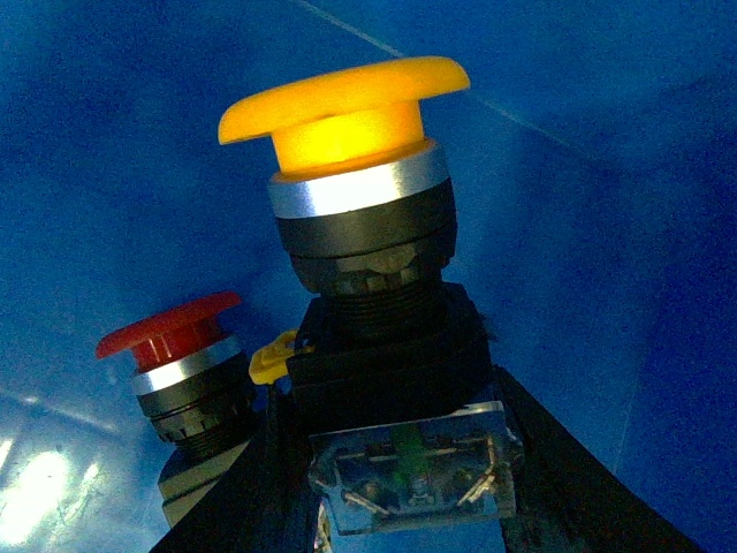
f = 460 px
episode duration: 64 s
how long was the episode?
The episode lasted 64 s.

Say how far the yellow button at (357, 229) is from the red button at (177, 357).
About 7.5 cm.

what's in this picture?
A yellow mushroom-head push button with a clear-cased black base sits near the gripper, with a smaller-looking red one to its left, both against a shiny blue background.

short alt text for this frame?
Two mushroom push buttons on blue surface

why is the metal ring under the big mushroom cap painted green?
It isn't green, the ring is silver.

